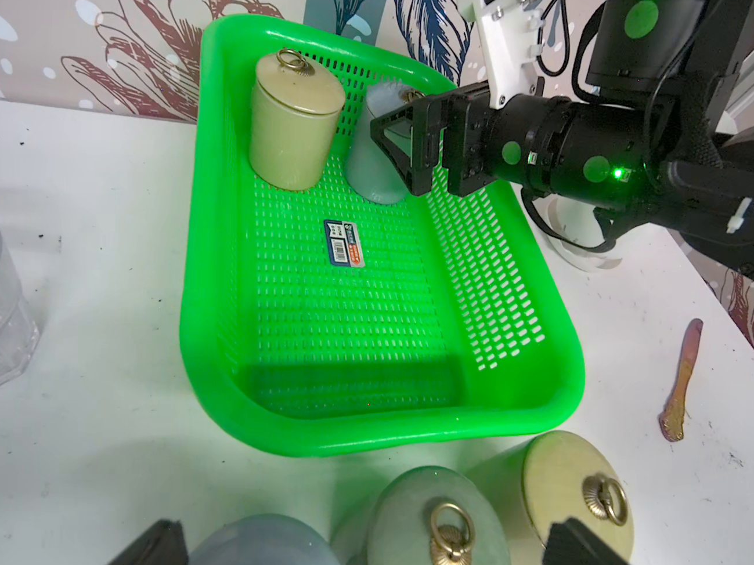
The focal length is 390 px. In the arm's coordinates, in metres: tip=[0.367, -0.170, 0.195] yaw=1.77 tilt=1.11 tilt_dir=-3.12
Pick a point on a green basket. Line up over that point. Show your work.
Green basket: pixel (427, 346)
Spot straight below the gripper: (296, 563)
Gap right in the picture ≈ 0.120 m
Gap up in the picture ≈ 0.169 m
Picture right, in the arm's axes = (cos(yaw), sin(yaw)) = (cos(1.77), sin(1.77)) = (-0.198, 0.980)
Picture up, in the arm's axes = (-sin(yaw), cos(yaw)) = (-0.980, -0.198)
Move = gap right * picture right + gap up * picture up = 0.120 * (-0.198, 0.980) + 0.169 * (-0.980, -0.198) = (-0.189, 0.084) m
New position = tip + move = (0.367, -0.170) + (-0.189, 0.084) = (0.178, -0.086) m
Distance to move = sqrt((-0.189)^2 + 0.084^2) = 0.207 m
Lined up before the move (within 0.02 m)? 0.207 >= 0.02, so no
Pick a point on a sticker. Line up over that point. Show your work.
Sticker: pixel (342, 235)
Spot straight below the gripper: (296, 563)
Gap right in the picture ≈ 0.033 m
Gap up in the picture ≈ 0.268 m
Picture right, in the arm's axes = (cos(yaw), sin(yaw)) = (cos(1.77), sin(1.77)) = (-0.198, 0.980)
Picture up, in the arm's axes = (-sin(yaw), cos(yaw)) = (-0.980, -0.198)
Move = gap right * picture right + gap up * picture up = 0.033 * (-0.198, 0.980) + 0.268 * (-0.980, -0.198) = (-0.269, -0.021) m
New position = tip + move = (0.367, -0.170) + (-0.269, -0.021) = (0.098, -0.191) m
Distance to move = sqrt((-0.269)^2 + (-0.021)^2) = 0.270 m
Lined up before the move (within 0.02 m)? 0.270 >= 0.02, so no
